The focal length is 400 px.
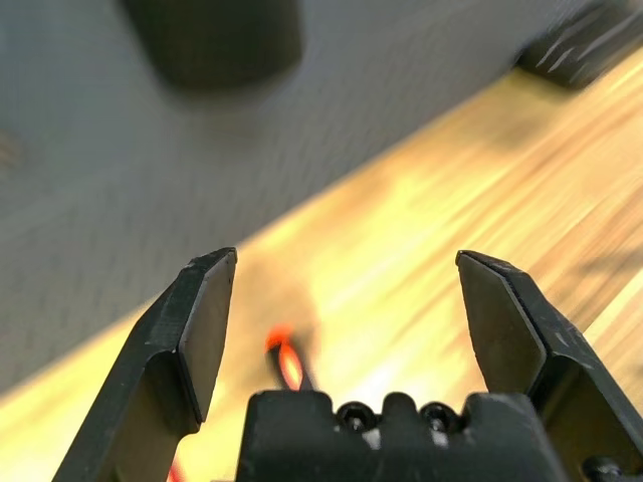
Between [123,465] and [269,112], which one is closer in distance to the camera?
[123,465]

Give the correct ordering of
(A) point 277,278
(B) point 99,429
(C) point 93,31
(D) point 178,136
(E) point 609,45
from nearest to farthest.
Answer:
1. (B) point 99,429
2. (C) point 93,31
3. (D) point 178,136
4. (A) point 277,278
5. (E) point 609,45

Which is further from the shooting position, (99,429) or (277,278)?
(277,278)

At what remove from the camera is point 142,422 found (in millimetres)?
73

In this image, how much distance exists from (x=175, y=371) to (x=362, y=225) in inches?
11.10

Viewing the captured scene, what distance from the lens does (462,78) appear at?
1.344 ft

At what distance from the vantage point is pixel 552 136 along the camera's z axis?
400mm

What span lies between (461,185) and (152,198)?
266 millimetres

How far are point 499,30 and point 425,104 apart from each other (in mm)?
109

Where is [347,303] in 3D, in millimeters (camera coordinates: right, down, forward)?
(20, 48, 309)

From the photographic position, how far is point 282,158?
318 millimetres

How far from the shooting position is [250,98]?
0.877ft

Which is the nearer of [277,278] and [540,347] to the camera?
[540,347]

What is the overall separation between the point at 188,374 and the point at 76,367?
0.268 metres

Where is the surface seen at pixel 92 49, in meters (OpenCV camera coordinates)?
(-0.112, -0.094, 0.194)

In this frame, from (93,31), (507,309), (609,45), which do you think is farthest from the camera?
(609,45)

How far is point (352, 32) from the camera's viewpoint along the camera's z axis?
287 mm

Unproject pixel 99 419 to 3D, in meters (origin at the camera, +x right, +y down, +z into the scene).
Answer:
(-0.037, 0.030, 0.066)

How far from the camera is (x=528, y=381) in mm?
83

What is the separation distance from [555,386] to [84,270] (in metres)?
0.275

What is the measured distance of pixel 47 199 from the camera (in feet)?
0.725

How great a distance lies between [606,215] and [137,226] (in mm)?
373

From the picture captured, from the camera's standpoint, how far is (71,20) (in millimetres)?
182
